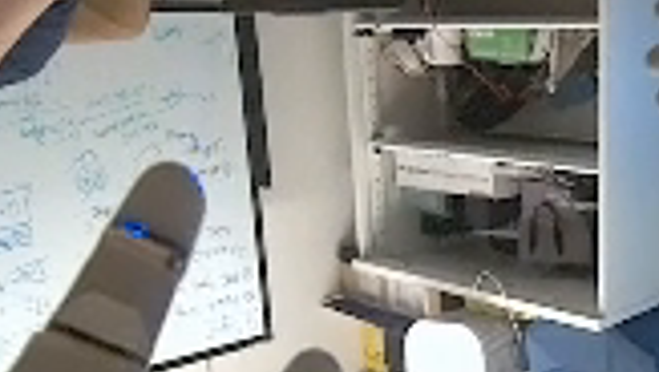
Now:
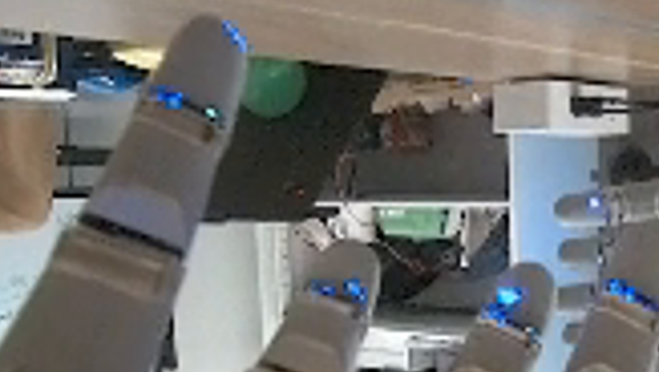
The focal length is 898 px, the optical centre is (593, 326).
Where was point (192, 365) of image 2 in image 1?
[286, 185]
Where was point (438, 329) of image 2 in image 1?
[524, 156]
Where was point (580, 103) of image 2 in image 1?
out of view
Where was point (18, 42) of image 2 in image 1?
out of view
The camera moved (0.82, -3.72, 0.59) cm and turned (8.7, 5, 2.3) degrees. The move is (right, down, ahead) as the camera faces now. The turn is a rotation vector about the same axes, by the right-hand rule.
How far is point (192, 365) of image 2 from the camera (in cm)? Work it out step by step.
Same point in image 1: (286, 185)
Lens distortion: small, but non-square pixels can throw off triangulation
Estimated depth ≈ 186.2 cm
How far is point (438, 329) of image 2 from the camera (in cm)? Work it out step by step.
Same point in image 1: (524, 156)
Lens distortion: small, but non-square pixels can throw off triangulation
Estimated depth ≈ 160.4 cm
